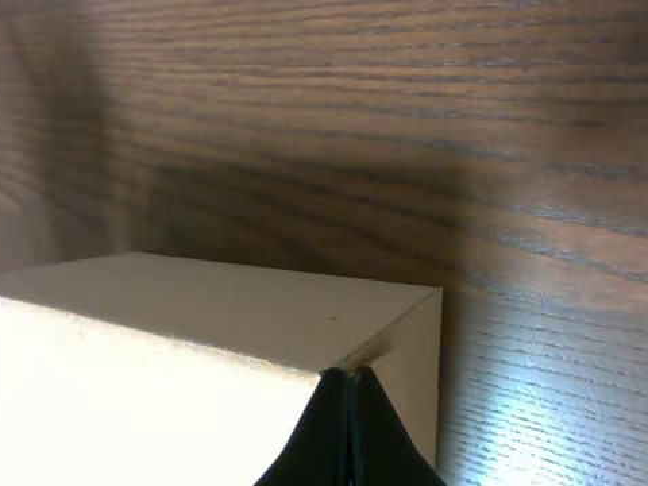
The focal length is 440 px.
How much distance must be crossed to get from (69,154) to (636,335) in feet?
1.107

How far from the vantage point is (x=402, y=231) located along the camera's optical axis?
19.1 cm

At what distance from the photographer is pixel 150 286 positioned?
0.184 m

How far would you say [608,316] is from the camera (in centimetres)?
15.5

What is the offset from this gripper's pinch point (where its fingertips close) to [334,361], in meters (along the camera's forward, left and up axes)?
(0.013, 0.001, 0.005)

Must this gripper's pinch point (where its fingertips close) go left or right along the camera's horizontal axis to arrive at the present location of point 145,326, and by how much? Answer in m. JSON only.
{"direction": "left", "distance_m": 0.058}

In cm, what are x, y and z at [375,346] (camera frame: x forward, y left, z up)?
(12.5, -1.5, -3.0)

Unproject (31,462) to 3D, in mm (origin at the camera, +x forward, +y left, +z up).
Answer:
(171, 111, -84)

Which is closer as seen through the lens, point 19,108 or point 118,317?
point 118,317

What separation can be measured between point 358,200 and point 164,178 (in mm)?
127

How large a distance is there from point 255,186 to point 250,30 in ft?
0.256

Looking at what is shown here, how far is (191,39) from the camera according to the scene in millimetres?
240

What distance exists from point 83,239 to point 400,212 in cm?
23.1

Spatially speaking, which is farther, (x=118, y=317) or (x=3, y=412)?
(x=3, y=412)

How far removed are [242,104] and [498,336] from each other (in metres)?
0.166

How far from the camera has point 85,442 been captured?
151 mm

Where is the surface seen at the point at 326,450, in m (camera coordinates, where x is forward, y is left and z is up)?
(0.063, 0.000, -0.030)

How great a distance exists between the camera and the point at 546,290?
164mm

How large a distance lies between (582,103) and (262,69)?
5.69 inches

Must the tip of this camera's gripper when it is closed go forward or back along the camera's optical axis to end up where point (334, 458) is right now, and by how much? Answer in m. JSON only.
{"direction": "back", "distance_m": 0.034}

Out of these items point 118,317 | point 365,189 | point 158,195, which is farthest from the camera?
point 158,195

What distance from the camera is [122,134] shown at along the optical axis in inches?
10.85

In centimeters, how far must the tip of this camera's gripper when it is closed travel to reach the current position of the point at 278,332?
4.0

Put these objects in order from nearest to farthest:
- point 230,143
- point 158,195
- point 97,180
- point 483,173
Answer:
point 483,173, point 230,143, point 158,195, point 97,180

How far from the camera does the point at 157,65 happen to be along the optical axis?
0.833 ft

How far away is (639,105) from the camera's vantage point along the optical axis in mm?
143

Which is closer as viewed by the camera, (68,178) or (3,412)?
(3,412)
